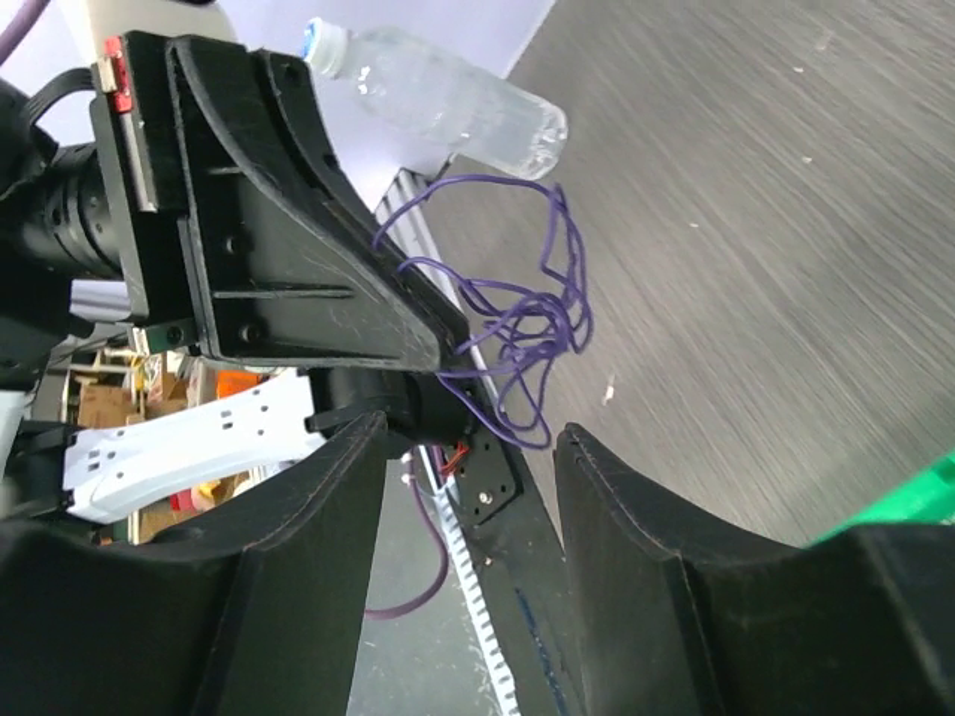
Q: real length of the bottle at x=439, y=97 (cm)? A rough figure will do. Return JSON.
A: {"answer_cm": 21}
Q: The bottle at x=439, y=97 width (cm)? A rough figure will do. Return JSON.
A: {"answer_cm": 6}
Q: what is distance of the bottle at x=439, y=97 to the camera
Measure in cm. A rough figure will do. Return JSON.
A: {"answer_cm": 41}
